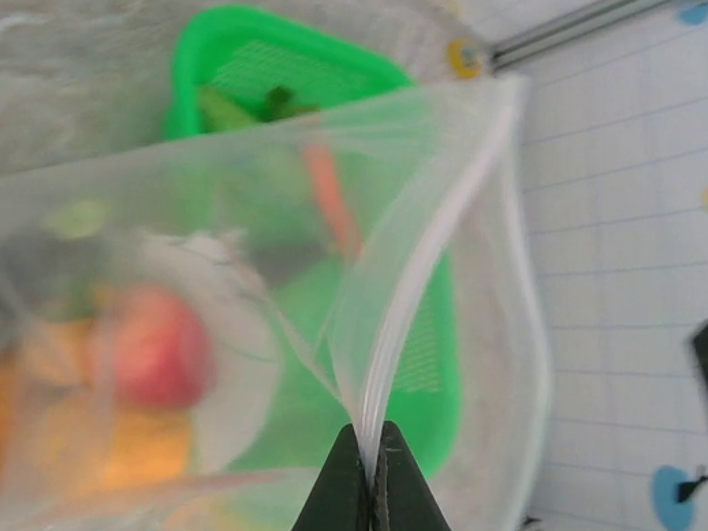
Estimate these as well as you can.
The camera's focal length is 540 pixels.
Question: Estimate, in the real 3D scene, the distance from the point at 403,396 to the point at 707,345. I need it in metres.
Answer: 0.342 m

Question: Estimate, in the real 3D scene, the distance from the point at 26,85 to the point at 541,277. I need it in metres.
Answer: 0.696 m

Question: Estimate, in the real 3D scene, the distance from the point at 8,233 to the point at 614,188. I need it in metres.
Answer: 0.723 m

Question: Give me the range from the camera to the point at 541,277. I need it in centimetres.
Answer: 81.4 cm

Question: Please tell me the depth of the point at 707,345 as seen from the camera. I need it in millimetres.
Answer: 205 mm

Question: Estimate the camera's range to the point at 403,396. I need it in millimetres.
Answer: 520 mm

